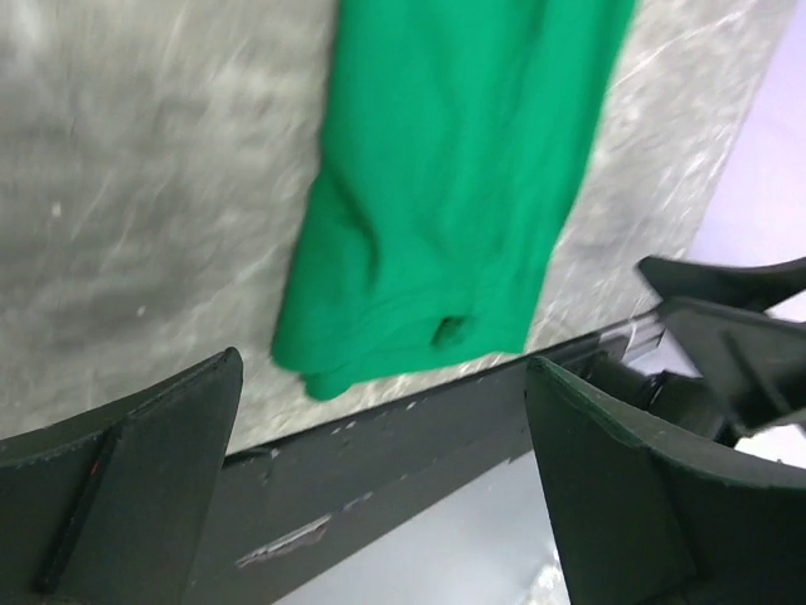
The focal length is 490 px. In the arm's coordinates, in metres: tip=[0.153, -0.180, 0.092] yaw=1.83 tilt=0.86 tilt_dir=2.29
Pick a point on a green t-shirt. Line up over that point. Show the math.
Green t-shirt: pixel (466, 101)
Spot straight below the gripper: (239, 274)
Offset right in the picture ≈ 0.120 m
Offset up in the picture ≈ 0.055 m
Picture right, in the arm's axes = (cos(yaw), sin(yaw)) = (cos(1.83), sin(1.83)) = (-0.256, 0.967)
Picture up, in the arm's axes = (-sin(yaw), cos(yaw)) = (-0.967, -0.256)
Move = offset right × picture right + offset up × picture up = 0.120 × (-0.256, 0.967) + 0.055 × (-0.967, -0.256) = (-0.084, 0.102) m
Target = tip + move = (0.153, -0.180) + (-0.084, 0.102) = (0.069, -0.078) m
Distance to move = √((-0.084)² + 0.102²) = 0.132 m
Already lined up (within 0.02 m)? 0.132 ≥ 0.02, so no
